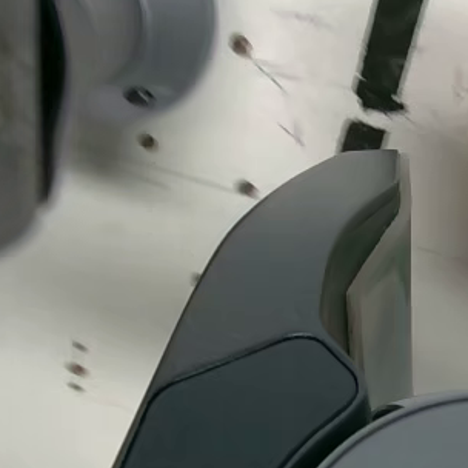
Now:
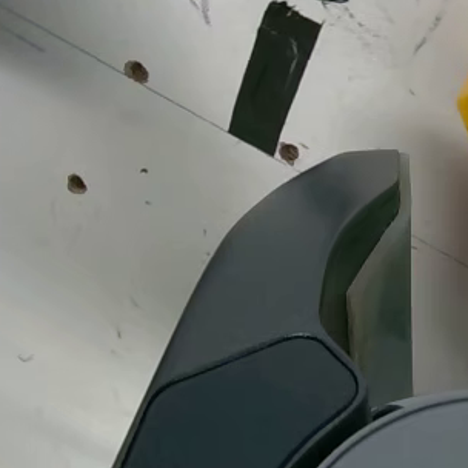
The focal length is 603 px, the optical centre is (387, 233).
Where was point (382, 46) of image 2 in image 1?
[434, 137]
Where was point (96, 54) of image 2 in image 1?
[212, 182]
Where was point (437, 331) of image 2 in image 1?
out of view
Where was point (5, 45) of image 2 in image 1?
[136, 188]
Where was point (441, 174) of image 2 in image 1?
out of view
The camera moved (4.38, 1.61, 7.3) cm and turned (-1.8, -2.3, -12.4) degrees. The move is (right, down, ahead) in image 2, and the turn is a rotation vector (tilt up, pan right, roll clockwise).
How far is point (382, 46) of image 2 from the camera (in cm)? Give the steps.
Same point in image 1: (434, 137)
Lens distortion: small
Without the rotation = (434, 137) rotated by (1.8, 2.3, 12.4) degrees = (480, 132)
Parallax in x = 480 − 382 = 98 px
Pixels from centre = 480 − 387 = 93 px
Depth = (focal length × move right − pixels from centre × move ahead) ÷ parallax = (603 × 4.38 − 93 × 7.3) ÷ 98 = (2641.14 − 678.9) ÷ 98 = 1962.24 ÷ 98 = 20.0 cm
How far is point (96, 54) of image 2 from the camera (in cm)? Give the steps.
Same point in image 1: (212, 182)
Lens distortion: small
Without the rotation = (212, 182) rotated by (1.8, 2.3, 12.4) degrees = (254, 130)
Parallax in x = 254 − 96 = 158 px
Pixels from centre = 254 − 387 = -133 px
Depth = (focal length × move right − pixels from centre × move ahead) ÷ parallax = (603 × 4.38 − (-133) × 7.3) ÷ 158 = (2641.14 − (-970.9)) ÷ 158 = 3612.04 ÷ 158 = 22.9 cm
